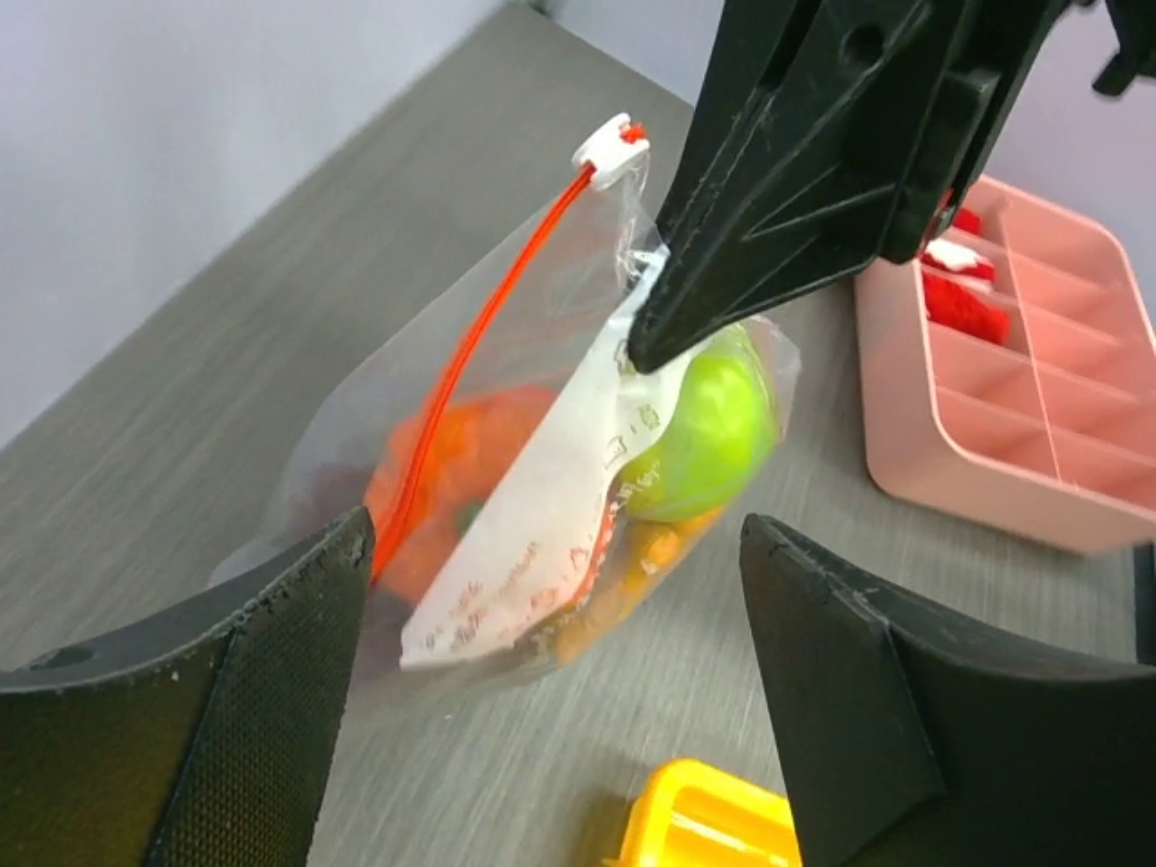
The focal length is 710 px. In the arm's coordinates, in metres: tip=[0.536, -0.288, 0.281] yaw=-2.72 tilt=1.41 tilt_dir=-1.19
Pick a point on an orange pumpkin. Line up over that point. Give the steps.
Orange pumpkin: pixel (466, 461)
Where the gripper would land: (516, 598)
Error right in the image ≈ -0.019 m
Error up in the image ≈ 0.026 m
Image right, in the arm's axes = (cos(yaw), sin(yaw)) = (cos(-2.72), sin(-2.72)) = (-0.912, -0.409)
Image up, in the arm's axes = (-sin(yaw), cos(yaw)) = (0.409, -0.912)
Move = error right × image right + error up × image up = -0.019 × (-0.912, -0.409) + 0.026 × (0.409, -0.912) = (0.028, -0.016) m
New position = tip + move = (0.536, -0.288) + (0.028, -0.016) = (0.564, -0.304) m
Length of the move = √(0.028² + (-0.016)²) = 0.032 m
Lined up before moving (within 0.02 m)? 0.032 ≥ 0.02, so no
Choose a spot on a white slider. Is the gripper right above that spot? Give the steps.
White slider: pixel (611, 149)
Where the gripper would land: (516, 598)
Error right in the image ≈ 0.001 m
Error up in the image ≈ 0.070 m
Image right, in the arm's axes = (cos(yaw), sin(yaw)) = (cos(-2.72), sin(-2.72)) = (-0.912, -0.409)
Image up, in the arm's axes = (-sin(yaw), cos(yaw)) = (0.409, -0.912)
Move = error right × image right + error up × image up = 0.001 × (-0.912, -0.409) + 0.070 × (0.409, -0.912) = (0.028, -0.064) m
New position = tip + move = (0.536, -0.288) + (0.028, -0.064) = (0.564, -0.352) m
Length of the move = √(0.028² + (-0.064)²) = 0.070 m
Lined up (within 0.02 m)? 0.070 ≥ 0.02, so no
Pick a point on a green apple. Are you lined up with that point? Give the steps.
Green apple: pixel (714, 425)
Where the gripper would land: (516, 598)
Error right in the image ≈ 0.064 m
Error up in the image ≈ 0.063 m
Image right, in the arm's axes = (cos(yaw), sin(yaw)) = (cos(-2.72), sin(-2.72)) = (-0.912, -0.409)
Image up, in the arm's axes = (-sin(yaw), cos(yaw)) = (0.409, -0.912)
Move = error right × image right + error up × image up = 0.064 × (-0.912, -0.409) + 0.063 × (0.409, -0.912) = (-0.033, -0.084) m
New position = tip + move = (0.536, -0.288) + (-0.033, -0.084) = (0.503, -0.372) m
Length of the move = √((-0.033)² + (-0.084)²) = 0.090 m
Lined up (within 0.02 m)? 0.090 ≥ 0.02, so no
